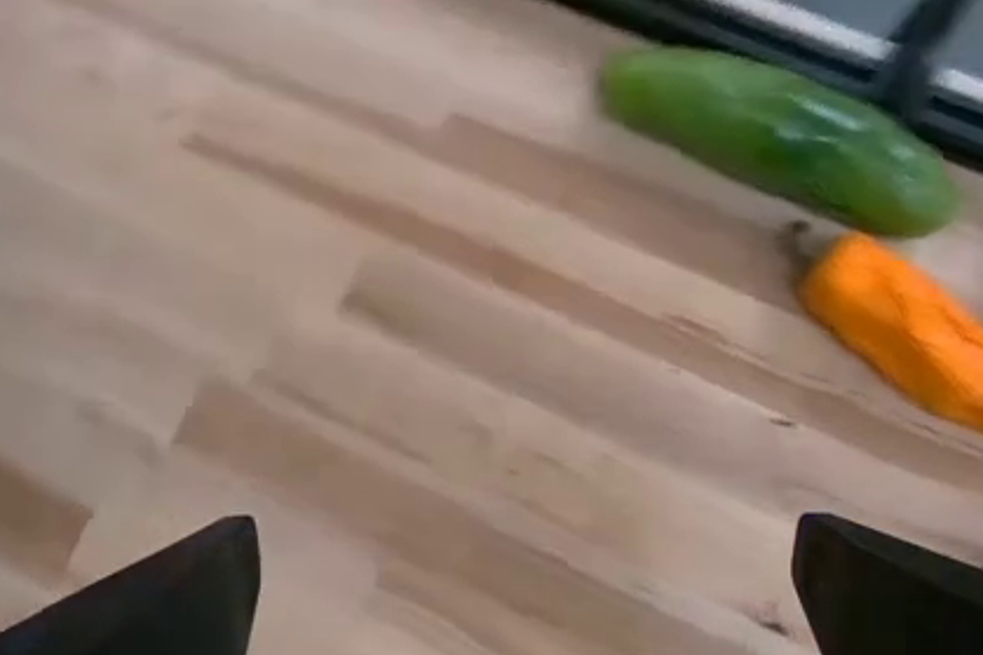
Which side should I shove the green cucumber from, right or left, so it slides out of the frame across the more distant side edge?
right
If the goal is to get the green cucumber farther from the photo's vertical midline, should I tap its left or right side?
left
Counting everything to the gripper's left as seen by the camera, is the orange pepper at (873, 299) one of the things counted?
no
If this image were rotated 180 degrees, which side of the gripper would the orange pepper at (873, 299) be on, left or right?
left
